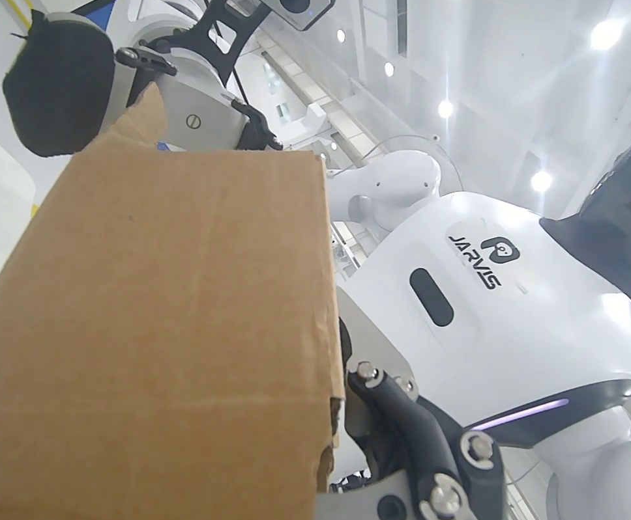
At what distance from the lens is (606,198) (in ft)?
1.108

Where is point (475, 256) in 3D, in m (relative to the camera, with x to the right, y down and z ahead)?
(0.153, -0.004, 0.291)

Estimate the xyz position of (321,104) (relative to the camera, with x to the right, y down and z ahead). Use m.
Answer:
(0.134, -3.272, 6.829)

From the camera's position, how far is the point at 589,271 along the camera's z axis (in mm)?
288

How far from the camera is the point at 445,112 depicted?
4.998 m

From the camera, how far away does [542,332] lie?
9.77 inches

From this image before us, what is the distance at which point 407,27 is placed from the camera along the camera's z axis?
4.902 metres

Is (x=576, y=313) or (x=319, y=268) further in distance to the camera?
(x=576, y=313)

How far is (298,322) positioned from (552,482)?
1.324ft

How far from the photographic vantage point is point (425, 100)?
522.1 cm

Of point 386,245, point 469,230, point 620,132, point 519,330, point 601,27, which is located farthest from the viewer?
point 620,132

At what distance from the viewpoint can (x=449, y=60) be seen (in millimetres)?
4589

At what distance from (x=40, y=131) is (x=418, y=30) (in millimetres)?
5964

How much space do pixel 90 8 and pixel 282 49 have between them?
586.8 cm

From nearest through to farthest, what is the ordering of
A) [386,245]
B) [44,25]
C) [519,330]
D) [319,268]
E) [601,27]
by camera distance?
[319,268], [44,25], [519,330], [386,245], [601,27]

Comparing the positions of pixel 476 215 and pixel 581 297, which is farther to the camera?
pixel 476 215

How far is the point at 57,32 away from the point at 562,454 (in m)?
0.449

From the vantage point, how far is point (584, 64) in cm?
331.1

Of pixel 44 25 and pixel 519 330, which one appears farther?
pixel 519 330

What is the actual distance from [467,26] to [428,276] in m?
5.326

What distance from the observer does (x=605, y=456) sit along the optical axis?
0.763ft

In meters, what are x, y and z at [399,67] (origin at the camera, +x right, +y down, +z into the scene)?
(1.400, -3.197, 5.319)

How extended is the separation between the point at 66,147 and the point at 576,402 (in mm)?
399
